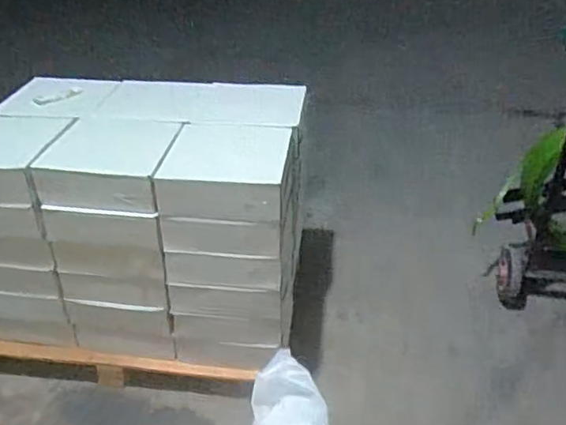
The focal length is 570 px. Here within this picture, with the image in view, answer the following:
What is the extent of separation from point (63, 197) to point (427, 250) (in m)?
1.449

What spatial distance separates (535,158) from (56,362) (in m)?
1.820

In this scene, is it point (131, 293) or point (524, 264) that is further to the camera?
point (524, 264)

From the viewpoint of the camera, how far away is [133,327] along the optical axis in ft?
5.562

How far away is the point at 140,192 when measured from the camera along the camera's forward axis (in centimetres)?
144.1

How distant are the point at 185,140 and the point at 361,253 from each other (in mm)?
1030

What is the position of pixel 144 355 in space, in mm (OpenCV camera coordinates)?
(-421, 434, 1709)

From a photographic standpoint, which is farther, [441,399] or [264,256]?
[441,399]

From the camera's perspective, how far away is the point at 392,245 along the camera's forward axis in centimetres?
241.5

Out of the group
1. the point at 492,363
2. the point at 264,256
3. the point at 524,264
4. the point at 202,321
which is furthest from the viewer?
the point at 524,264

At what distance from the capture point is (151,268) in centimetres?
155.0

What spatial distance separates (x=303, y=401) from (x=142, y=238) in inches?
33.56

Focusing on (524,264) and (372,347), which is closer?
(372,347)

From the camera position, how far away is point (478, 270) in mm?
2270

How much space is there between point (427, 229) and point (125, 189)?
1.442 m

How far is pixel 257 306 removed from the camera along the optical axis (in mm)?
1628

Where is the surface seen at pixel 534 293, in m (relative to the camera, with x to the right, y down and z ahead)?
(0.957, 0.309, 2.215)

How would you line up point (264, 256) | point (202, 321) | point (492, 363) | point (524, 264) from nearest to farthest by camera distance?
point (264, 256) → point (202, 321) → point (492, 363) → point (524, 264)

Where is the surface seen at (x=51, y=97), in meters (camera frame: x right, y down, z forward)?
(-0.744, -0.370, 1.804)

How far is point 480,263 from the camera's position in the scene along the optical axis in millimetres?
2282

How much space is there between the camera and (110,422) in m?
1.644

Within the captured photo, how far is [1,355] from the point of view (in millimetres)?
1801

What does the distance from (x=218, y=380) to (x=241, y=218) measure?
55.3 centimetres
